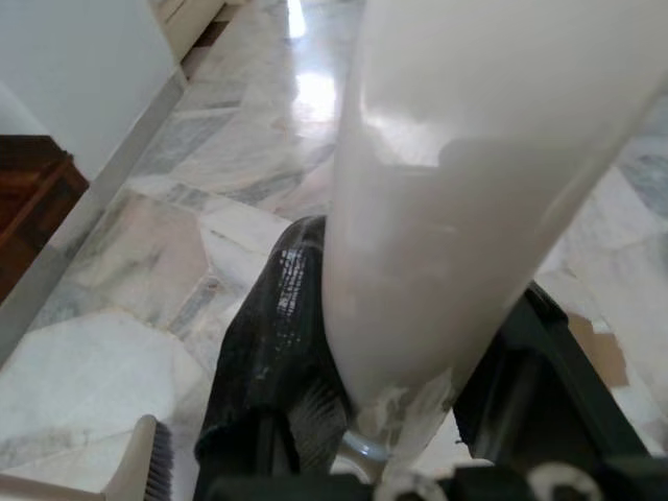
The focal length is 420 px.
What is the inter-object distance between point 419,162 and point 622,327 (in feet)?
3.022

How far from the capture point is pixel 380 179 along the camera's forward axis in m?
0.068

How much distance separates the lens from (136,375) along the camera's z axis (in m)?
0.871

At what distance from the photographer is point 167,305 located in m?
0.966

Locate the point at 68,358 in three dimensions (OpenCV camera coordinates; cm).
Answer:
(-57.9, 24.2, 92.1)

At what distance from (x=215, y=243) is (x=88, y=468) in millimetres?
524

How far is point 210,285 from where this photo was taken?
3.224 feet

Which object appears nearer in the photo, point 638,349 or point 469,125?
point 469,125

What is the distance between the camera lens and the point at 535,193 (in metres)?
0.063

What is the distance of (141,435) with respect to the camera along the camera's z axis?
73.4cm

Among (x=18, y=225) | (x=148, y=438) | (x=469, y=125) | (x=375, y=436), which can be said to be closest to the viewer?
(x=469, y=125)

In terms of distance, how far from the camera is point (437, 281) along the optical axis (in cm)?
7.4

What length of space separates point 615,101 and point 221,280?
0.981 metres

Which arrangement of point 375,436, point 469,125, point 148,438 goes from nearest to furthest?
point 469,125 < point 375,436 < point 148,438

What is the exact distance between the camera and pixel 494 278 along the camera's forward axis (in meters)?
0.073

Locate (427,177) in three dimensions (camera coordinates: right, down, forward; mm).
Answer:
(14, -10, 64)

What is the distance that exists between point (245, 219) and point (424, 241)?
105.9 cm

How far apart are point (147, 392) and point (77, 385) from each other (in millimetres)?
164

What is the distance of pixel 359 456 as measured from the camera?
0.085 m

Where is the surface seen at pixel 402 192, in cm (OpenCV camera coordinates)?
(1.1, -0.9, 6.7)

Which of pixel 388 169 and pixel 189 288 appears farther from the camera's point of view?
pixel 189 288

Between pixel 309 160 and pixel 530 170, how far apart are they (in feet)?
3.871

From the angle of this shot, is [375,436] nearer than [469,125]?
No
